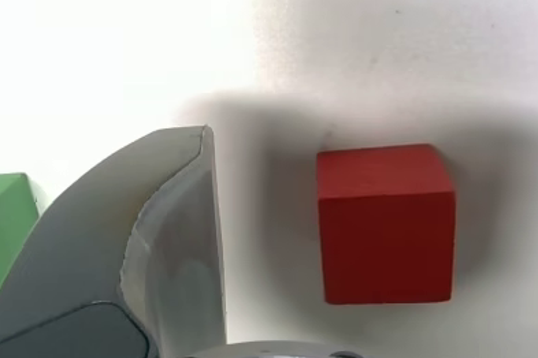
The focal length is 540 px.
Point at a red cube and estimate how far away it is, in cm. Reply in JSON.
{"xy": [385, 223], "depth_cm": 16.1}
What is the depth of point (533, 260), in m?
0.20
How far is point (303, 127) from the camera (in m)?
0.19
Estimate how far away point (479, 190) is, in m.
0.19
